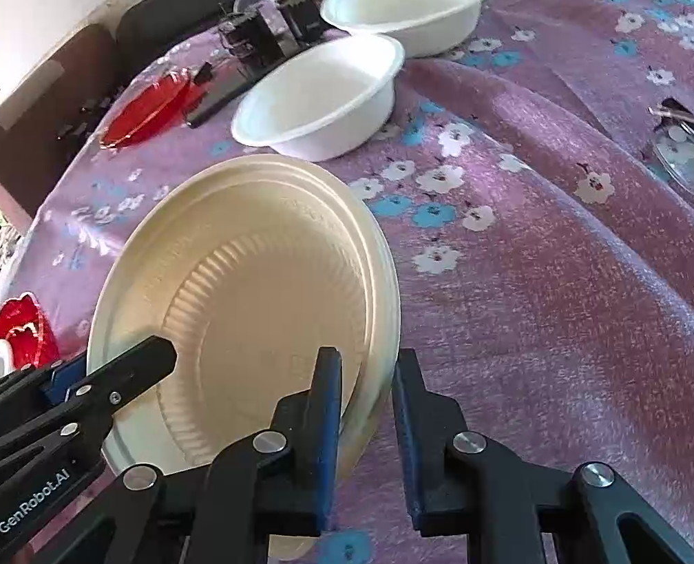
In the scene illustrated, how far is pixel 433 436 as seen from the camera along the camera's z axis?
3.35 inches

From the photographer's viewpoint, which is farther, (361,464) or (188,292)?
(188,292)

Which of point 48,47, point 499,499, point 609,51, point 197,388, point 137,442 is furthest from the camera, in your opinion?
point 48,47

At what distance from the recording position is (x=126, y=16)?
1.399m

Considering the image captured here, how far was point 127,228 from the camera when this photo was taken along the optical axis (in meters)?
0.361

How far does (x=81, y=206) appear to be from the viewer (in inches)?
17.81

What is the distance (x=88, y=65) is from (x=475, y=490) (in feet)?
6.641

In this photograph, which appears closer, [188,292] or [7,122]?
[188,292]

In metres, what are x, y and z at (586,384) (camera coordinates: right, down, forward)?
(0.093, 0.042, 0.143)

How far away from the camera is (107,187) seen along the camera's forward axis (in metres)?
0.447

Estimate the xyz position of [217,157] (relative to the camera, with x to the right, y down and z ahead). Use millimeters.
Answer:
(-119, -112, 363)

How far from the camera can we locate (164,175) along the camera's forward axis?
0.391 metres

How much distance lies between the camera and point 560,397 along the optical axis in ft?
0.478

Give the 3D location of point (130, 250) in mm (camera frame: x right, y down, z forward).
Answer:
(-105, -14, 187)

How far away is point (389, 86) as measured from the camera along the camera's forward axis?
0.835 ft

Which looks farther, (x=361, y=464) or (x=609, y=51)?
(x=609, y=51)

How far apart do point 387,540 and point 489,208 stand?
6.47 inches

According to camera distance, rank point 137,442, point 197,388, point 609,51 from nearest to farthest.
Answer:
1. point 137,442
2. point 197,388
3. point 609,51

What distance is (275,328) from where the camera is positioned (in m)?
0.182

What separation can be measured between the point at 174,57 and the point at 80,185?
1.161 ft

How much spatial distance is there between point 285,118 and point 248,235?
0.159m

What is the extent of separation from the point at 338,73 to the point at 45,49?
7.735ft

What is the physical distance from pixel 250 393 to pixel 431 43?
11.04 inches
